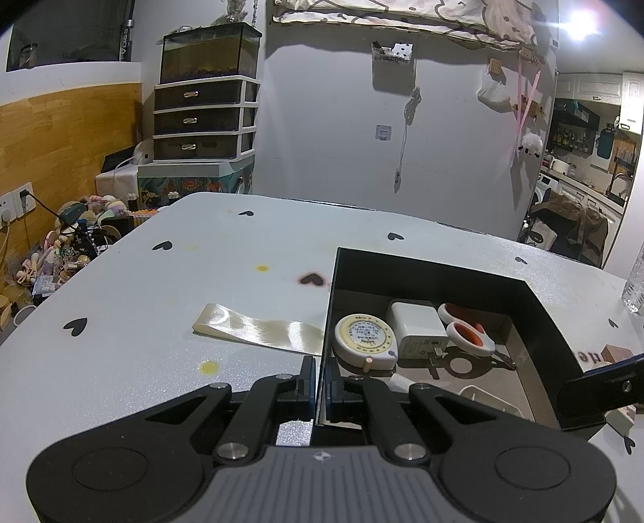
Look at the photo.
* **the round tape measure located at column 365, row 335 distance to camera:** 244mm
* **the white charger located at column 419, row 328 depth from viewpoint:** 242mm
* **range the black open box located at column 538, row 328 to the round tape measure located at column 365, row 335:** 164mm
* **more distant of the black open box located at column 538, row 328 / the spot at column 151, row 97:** the spot at column 151, row 97
